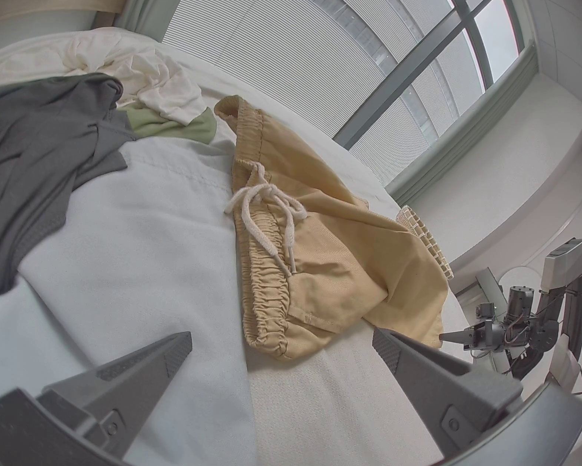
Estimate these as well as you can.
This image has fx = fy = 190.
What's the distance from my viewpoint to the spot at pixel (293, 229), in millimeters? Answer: ~166 mm
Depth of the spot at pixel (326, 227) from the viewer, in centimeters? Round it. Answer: ~20 cm
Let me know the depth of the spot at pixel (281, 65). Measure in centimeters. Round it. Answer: ~90 cm
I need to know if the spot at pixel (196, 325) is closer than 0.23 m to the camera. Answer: Yes
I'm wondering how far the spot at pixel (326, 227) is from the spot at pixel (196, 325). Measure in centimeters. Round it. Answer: ~16 cm
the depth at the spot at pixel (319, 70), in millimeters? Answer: ~980 mm
